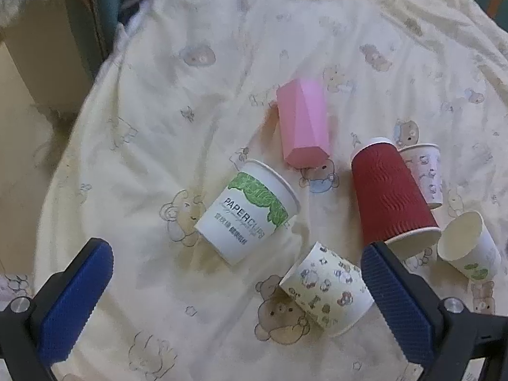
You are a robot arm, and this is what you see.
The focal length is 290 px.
A robot ignoring depth compares the image sizes of the pink faceted cup at <301, 102> and the small cartoon-print cup at <323, 283>. Would it underestimate or overestimate the true size of the small cartoon-print cup at <323, 283> relative to the pink faceted cup at <301, 102>?
[A] overestimate [B] underestimate
Answer: [A]
If you were moving the red ribbed cup at <394, 212> instead, would you move it right or left, as the camera sees it, to put it dead centre?
[A] left [B] right
Answer: [A]
In the horizontal range covered by the pink faceted cup at <301, 102> and the red ribbed cup at <394, 212>, is the red ribbed cup at <394, 212> at the left or right end?
[A] right [B] left
Answer: [A]
Does the small cartoon-print cup at <323, 283> fall short of being as close to the camera as the pink faceted cup at <301, 102>?
[A] yes [B] no
Answer: [B]
If detections are sorted by top-left-origin y in descending order, which comes first, the small cartoon-print cup at <323, 283> or the red ribbed cup at <394, 212>?
[A] the small cartoon-print cup [B] the red ribbed cup
Answer: [A]
